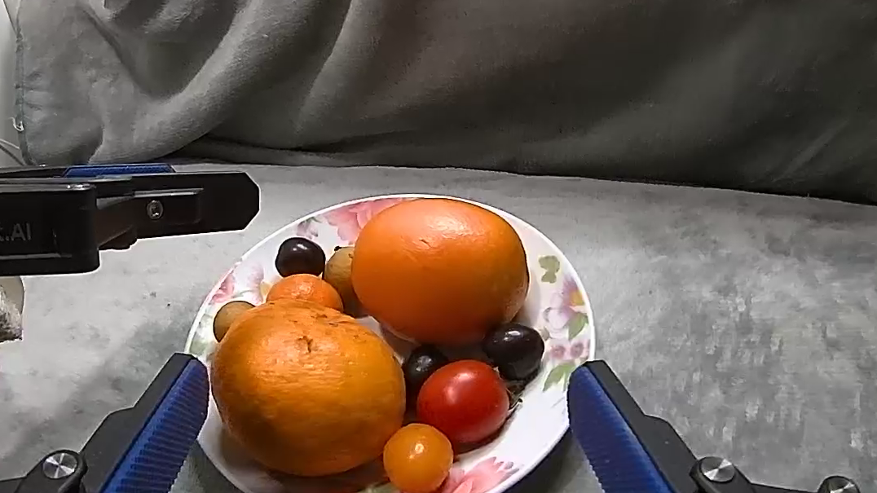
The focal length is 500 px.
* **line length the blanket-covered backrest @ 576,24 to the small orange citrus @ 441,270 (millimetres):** 173
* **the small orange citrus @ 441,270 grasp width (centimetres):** 7.4
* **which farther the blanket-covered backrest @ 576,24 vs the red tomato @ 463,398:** blanket-covered backrest
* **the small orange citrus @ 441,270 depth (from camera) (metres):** 0.191
